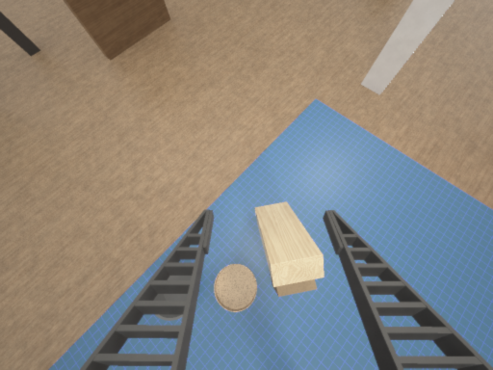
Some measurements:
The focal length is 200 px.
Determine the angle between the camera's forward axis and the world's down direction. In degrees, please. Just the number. 20
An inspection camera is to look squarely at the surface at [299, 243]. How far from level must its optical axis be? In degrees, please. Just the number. 39
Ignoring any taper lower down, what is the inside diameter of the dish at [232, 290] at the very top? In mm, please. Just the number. 101
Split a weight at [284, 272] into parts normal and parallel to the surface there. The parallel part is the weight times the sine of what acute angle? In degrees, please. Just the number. 39
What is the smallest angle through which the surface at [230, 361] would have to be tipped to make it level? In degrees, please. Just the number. 0
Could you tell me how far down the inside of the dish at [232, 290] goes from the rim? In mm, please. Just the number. 15
